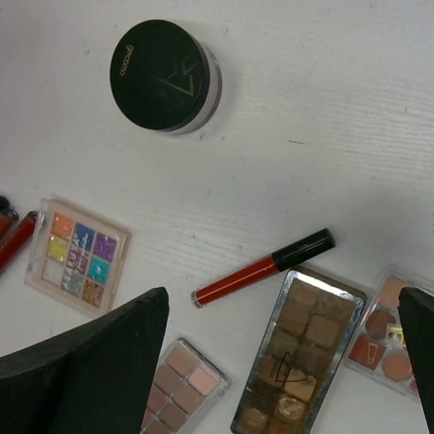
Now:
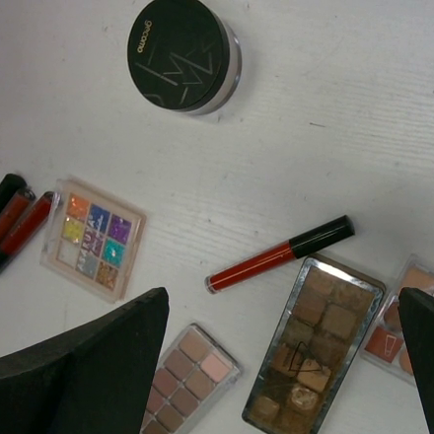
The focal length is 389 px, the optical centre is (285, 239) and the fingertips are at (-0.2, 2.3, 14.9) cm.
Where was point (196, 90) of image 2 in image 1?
[178, 110]
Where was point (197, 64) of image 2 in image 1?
[178, 86]
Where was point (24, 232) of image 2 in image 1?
[7, 252]
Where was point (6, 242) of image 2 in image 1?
out of view
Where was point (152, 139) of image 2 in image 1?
[136, 158]
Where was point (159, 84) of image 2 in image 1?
[141, 105]
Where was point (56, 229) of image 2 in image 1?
[41, 248]
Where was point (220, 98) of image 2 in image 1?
[202, 117]
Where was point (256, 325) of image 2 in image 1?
[243, 338]
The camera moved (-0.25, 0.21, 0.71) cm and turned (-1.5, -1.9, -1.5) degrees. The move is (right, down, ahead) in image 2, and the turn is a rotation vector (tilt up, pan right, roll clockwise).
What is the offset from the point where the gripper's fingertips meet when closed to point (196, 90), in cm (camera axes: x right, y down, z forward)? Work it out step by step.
Match in image 1: (178, 110)
Lens distortion: small
With the camera's turn undone = (178, 110) rotated by (1.5, 1.9, 1.5) degrees = (194, 97)
Shift in y = 97 − 90 = 7 px, too small to triangulate
Estimated depth ≈ 21.8 cm
Right of the camera = (x − centre x) × depth / focal length = (196 − 285) × 21.8 / 389 = -5.0 cm
Down from the camera = (y − centre y) × depth / focal length = (90 − 239) × 21.8 / 389 = -8.4 cm
From the fingertips = (right, down, depth) − fingertips = (-5.0, -8.4, 21.8) − (-0.2, 2.3, 14.9) = (-4.8, -10.7, 6.9) cm
Would closing now pinch that exact spot? no
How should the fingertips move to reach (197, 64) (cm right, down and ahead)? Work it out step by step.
Match in image 1: (178, 86)
Lens distortion: small
With the camera's turn undone = (178, 86) rotated by (1.5, 1.9, 1.5) degrees = (195, 73)
Shift in y = 73 − 64 = 9 px, too small to triangulate
Estimated depth ≈ 21.5 cm
Right of the camera = (x − centre x) × depth / focal length = (197 − 285) × 21.5 / 389 = -4.9 cm
Down from the camera = (y − centre y) × depth / focal length = (64 − 239) × 21.5 / 389 = -9.7 cm
From the fingertips = (right, down, depth) − fingertips = (-4.9, -9.7, 21.5) − (-0.2, 2.3, 14.9) = (-4.7, -12.0, 6.6) cm
Would closing now pinch that exact spot? no
